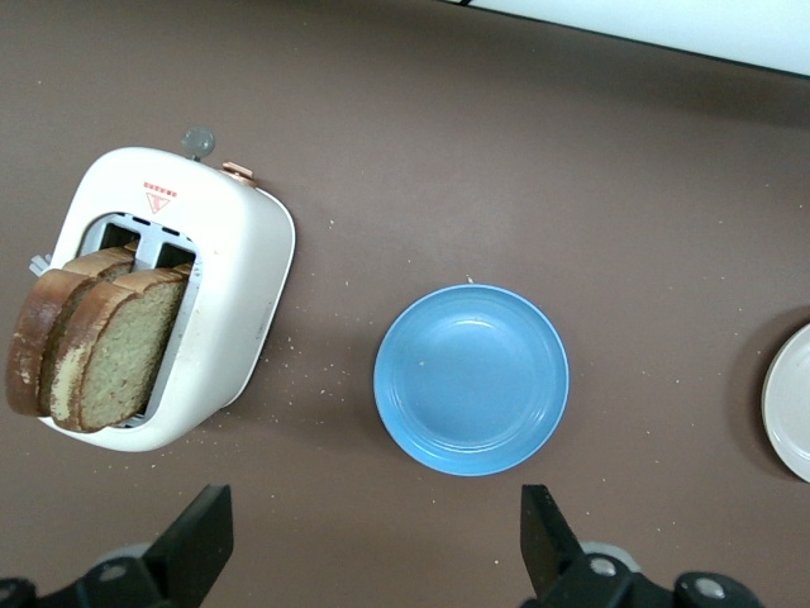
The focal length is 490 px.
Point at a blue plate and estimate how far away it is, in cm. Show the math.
Pixel: (471, 370)
Endpoints: (428, 466), (514, 293)
Apparent size = √((514 − 428)² + (466 − 293)²) = 193 px
Physical size ≈ 19.7 cm
Depth = focal length × physical size / apparent size = 490 × 19.7 / 193 = 50.0 cm
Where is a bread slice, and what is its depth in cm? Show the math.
Pixel: (117, 335)
Endpoints: (85, 431), (136, 273)
Apparent size = √((136 − 85)² + (431 − 273)²) = 166 px
Physical size ≈ 10.3 cm
Depth = focal length × physical size / apparent size = 490 × 10.3 / 166 = 30.4 cm
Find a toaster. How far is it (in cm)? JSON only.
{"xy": [190, 212], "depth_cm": 34.2}
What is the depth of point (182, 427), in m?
0.370
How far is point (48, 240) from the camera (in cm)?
49.8
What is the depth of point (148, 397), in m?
0.372
